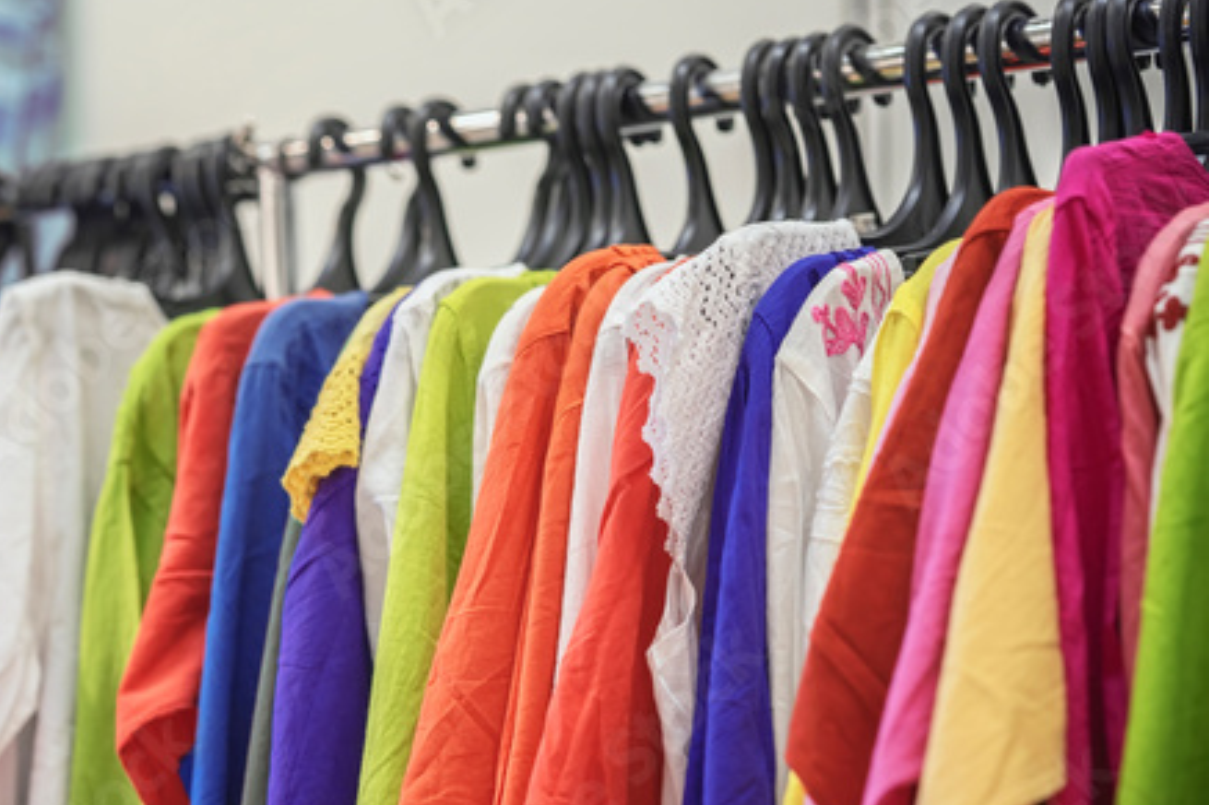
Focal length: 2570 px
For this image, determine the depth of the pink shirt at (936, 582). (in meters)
1.37 metres
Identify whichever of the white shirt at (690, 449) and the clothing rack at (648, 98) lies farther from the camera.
the clothing rack
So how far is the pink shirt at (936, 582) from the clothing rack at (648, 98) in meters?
0.58 metres
